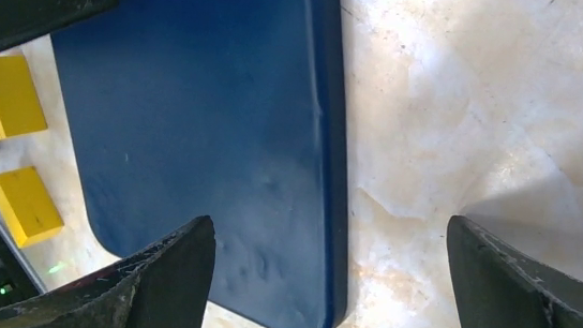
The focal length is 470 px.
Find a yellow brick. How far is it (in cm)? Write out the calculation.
Position in the image: (20, 195)
Endpoints: (8, 172), (43, 239)
Apparent size = sqrt((43 - 8)^2 + (239 - 172)^2) = 76 px
Actual size: about 5.3 cm
Depth = focal length * actual size / apparent size = 470 * 5.3 / 76 = 32.8 cm
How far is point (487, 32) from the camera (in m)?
0.130
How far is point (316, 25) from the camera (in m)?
0.150
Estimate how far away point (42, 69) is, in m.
0.287
